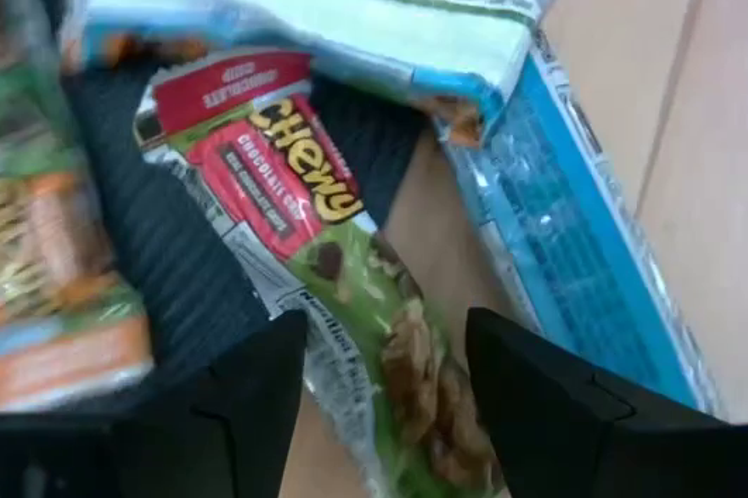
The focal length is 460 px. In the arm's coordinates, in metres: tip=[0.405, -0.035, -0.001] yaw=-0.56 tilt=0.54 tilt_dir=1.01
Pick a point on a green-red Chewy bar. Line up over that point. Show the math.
Green-red Chewy bar: pixel (321, 269)
Spot straight below the gripper: (389, 332)
Offset right in the picture ≈ -0.015 m
Offset up in the picture ≈ 0.013 m
Picture right, in the arm's axes = (cos(yaw), sin(yaw)) = (cos(-0.56), sin(-0.56)) = (0.847, -0.531)
Picture up, in the arm's axes = (-sin(yaw), cos(yaw)) = (0.531, 0.847)
Move = offset right × picture right + offset up × picture up = -0.015 × (0.847, -0.531) + 0.013 × (0.531, 0.847) = (-0.006, 0.019) m
New position = tip + move = (0.405, -0.035) + (-0.006, 0.019) = (0.399, -0.016) m
Distance to move = √((-0.006)² + 0.019²) = 0.01992 m
Lined up before moving (within 0.02 m)? 0.01992 < 0.02, so yes
